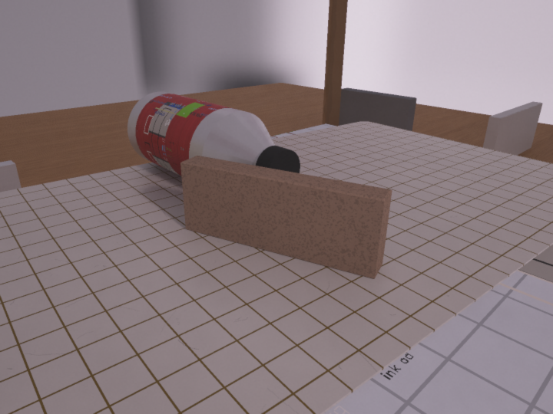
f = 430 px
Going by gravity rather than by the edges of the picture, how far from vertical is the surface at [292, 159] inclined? 0°
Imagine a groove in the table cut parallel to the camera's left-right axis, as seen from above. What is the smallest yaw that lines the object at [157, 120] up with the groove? 47°
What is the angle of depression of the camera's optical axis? 24°
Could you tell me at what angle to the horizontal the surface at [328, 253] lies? 90°
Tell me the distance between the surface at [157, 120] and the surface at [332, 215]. 0.18 meters
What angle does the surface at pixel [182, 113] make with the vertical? 56°
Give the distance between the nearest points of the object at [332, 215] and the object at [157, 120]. 0.02 meters
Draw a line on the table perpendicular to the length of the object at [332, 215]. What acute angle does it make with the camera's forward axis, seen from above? 27°
